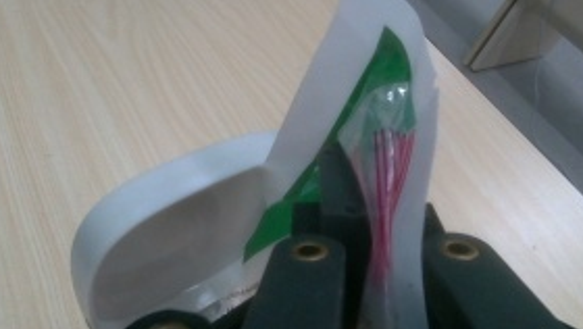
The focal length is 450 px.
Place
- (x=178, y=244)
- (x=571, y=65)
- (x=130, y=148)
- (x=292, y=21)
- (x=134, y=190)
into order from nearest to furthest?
(x=134, y=190)
(x=178, y=244)
(x=130, y=148)
(x=292, y=21)
(x=571, y=65)

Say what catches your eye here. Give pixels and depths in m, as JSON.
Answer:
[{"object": "white plastic tub", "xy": [175, 240], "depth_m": 0.127}]

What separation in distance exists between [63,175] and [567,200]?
448mm

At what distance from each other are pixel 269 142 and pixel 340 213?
0.03 metres

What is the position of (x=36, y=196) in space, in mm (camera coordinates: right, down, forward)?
(-162, 20, 296)

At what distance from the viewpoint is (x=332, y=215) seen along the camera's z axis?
0.08m

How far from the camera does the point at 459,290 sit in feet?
0.20

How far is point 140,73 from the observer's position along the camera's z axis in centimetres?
38.8

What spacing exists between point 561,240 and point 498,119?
0.15m

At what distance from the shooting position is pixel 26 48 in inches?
14.62

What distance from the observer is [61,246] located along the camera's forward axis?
0.919 ft

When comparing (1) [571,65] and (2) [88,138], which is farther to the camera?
(1) [571,65]

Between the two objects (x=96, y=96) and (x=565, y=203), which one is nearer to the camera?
(x=96, y=96)

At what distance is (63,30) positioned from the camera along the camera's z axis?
0.40 metres

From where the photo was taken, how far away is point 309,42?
18.91 inches

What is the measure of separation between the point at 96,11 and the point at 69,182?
0.639 feet

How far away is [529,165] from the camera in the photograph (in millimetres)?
457

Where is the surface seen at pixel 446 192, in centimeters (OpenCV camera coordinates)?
(13.9, 2.5, 39.9)
